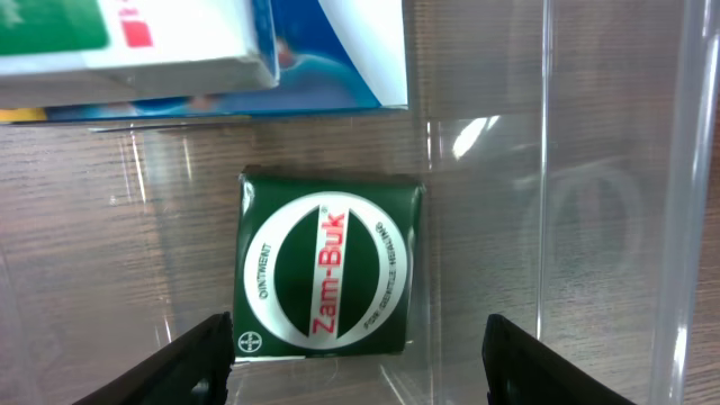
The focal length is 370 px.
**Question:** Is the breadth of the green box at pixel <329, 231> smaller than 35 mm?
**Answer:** no

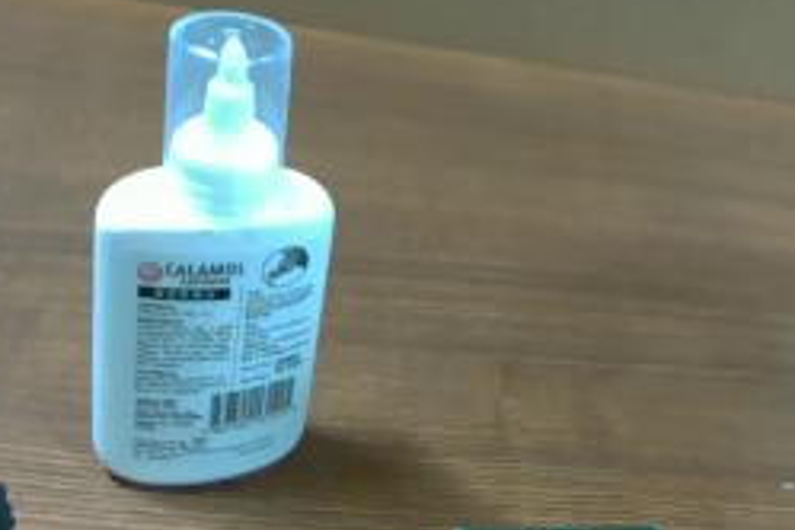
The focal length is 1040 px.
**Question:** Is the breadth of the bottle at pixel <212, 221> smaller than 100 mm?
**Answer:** yes

